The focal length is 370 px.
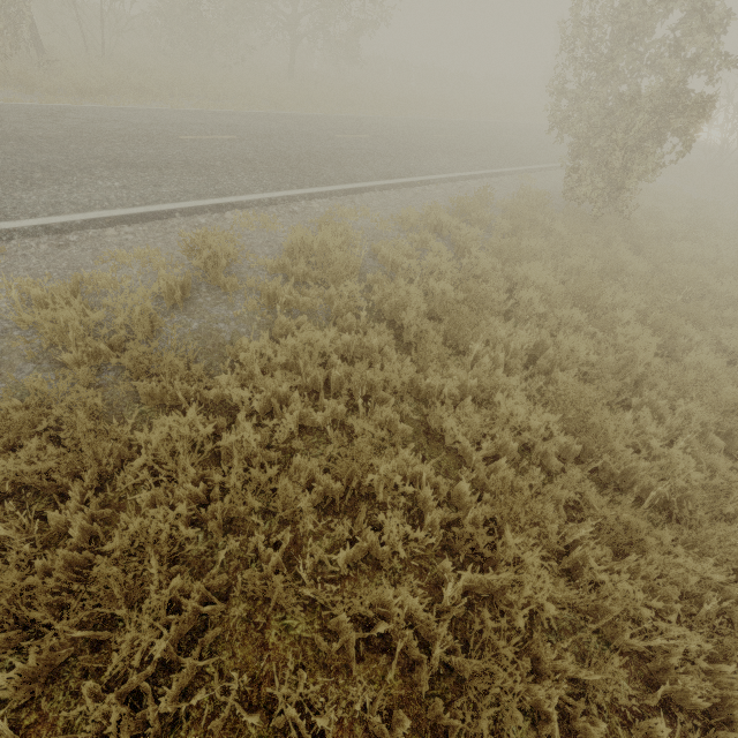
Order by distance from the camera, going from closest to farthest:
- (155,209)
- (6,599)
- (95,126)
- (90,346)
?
(6,599) → (90,346) → (155,209) → (95,126)

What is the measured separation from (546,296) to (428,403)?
131 inches

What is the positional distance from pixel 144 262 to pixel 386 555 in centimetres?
511

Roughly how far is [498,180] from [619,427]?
36.2ft

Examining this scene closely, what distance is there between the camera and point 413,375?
448 centimetres

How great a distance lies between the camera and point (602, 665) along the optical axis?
8.70 ft

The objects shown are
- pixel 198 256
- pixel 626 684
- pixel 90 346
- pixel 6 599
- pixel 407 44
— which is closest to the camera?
pixel 6 599

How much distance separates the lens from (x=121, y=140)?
8.34 metres

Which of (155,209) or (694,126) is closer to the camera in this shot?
(155,209)

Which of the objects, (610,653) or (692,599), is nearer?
(610,653)

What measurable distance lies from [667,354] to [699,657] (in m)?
4.65

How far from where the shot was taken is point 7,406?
3.17m

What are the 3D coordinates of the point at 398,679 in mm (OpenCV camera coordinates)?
(206, 2179, 2588)

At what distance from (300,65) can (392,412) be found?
102 feet

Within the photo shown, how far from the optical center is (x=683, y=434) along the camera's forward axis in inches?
177

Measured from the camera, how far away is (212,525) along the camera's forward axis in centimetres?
286

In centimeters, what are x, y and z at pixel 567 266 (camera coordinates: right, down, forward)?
(404, -207, 749)

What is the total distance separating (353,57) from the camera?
21.2 metres

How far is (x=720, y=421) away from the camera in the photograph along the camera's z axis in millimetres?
4777

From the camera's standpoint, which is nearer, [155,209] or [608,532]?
[608,532]

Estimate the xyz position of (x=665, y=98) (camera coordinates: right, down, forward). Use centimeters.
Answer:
(683, -622, 848)
